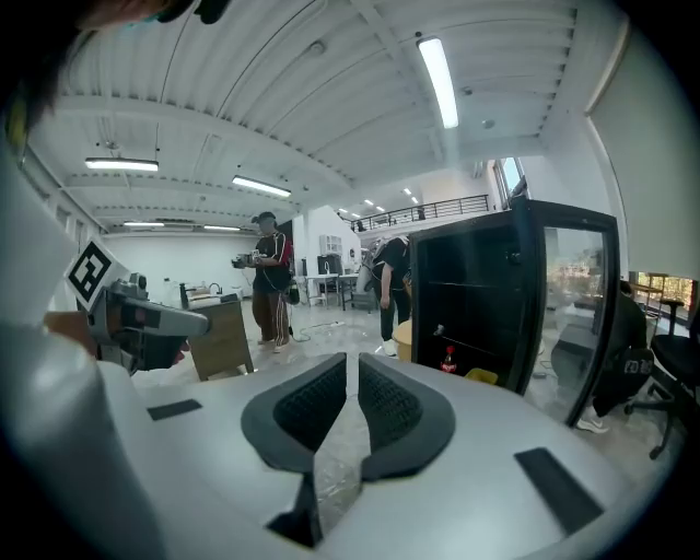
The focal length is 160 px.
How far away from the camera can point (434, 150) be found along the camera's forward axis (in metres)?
2.170

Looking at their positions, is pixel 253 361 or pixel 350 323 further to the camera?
pixel 350 323

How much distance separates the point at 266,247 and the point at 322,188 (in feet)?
8.511

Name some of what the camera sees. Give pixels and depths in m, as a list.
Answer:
- container (481, 377): 0.504 m

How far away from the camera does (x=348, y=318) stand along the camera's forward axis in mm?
3016

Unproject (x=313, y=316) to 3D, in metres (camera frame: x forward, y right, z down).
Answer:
(3.268, -0.771, 0.805)

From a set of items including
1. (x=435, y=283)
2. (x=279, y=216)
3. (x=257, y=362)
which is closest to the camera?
(x=435, y=283)

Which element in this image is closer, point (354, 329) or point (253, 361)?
point (253, 361)

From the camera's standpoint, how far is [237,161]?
218.8 cm

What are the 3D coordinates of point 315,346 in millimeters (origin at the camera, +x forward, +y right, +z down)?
(1985, -453, 876)

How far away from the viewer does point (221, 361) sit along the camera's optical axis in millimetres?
1064

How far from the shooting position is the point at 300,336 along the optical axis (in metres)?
2.288

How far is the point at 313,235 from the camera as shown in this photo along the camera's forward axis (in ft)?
14.902

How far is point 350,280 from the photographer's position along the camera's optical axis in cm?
388.8

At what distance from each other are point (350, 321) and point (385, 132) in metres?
3.130

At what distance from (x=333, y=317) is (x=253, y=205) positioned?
12.358ft

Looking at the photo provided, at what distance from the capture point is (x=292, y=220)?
194.38 inches

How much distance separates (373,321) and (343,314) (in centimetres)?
74.9
